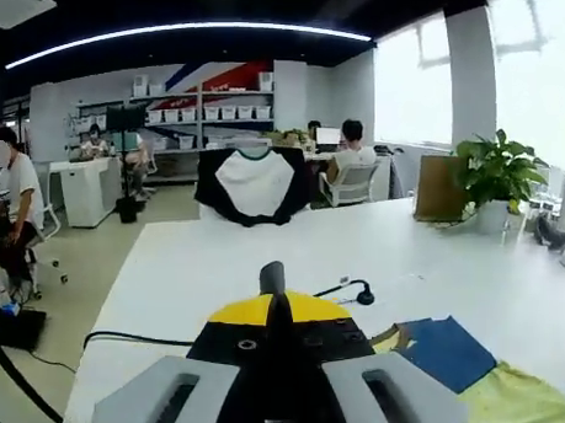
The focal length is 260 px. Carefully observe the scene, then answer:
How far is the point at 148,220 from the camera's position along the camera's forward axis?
2.954 meters

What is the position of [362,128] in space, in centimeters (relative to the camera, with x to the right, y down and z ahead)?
(79.2, -80.2, 236.6)

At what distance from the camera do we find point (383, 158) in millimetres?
3086

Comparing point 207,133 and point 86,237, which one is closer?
point 86,237

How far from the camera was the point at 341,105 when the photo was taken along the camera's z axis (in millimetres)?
4977

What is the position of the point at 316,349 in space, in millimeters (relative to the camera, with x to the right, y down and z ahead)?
(10, 41, 68)

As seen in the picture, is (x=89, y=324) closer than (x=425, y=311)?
No

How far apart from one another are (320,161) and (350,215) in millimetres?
2149

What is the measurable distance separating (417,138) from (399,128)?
0.445 metres

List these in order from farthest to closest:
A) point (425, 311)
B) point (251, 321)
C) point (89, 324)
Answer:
point (89, 324)
point (425, 311)
point (251, 321)

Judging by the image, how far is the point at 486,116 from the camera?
6.242 feet

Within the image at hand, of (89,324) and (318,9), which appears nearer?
(89,324)

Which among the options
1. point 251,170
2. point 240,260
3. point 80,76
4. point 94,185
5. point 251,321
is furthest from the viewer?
point 80,76

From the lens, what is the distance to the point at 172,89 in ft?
14.583

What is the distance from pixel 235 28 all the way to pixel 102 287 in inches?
161.40

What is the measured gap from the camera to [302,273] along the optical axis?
0.611 meters

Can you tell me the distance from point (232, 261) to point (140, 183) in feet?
12.169

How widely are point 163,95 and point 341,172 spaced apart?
3.895 meters

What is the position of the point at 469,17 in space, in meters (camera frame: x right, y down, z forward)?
(2.090, -2.022, 1.647)

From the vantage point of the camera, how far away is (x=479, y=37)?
5.402ft

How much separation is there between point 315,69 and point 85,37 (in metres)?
4.572

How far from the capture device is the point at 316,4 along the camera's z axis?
8.393ft

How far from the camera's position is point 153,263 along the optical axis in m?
0.619
